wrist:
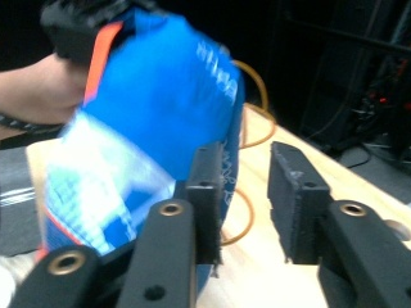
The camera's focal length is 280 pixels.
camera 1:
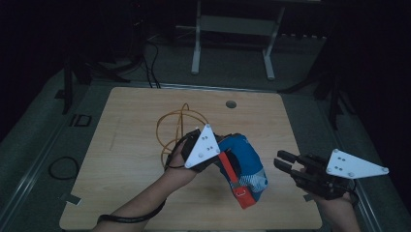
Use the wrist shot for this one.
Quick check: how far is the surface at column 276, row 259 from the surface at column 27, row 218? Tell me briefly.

approx 1153 millimetres

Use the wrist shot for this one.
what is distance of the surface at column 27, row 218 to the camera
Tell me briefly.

Maybe 1188 millimetres.

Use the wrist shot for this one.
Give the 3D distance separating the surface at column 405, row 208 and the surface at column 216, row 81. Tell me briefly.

Just about 555 millimetres.

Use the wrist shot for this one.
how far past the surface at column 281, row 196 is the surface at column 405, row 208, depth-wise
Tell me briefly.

Close to 440 millimetres.

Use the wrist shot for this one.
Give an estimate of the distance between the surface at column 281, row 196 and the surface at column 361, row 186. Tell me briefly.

That's roughly 583 millimetres.

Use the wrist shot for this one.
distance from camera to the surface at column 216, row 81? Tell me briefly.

Approximately 159 millimetres.

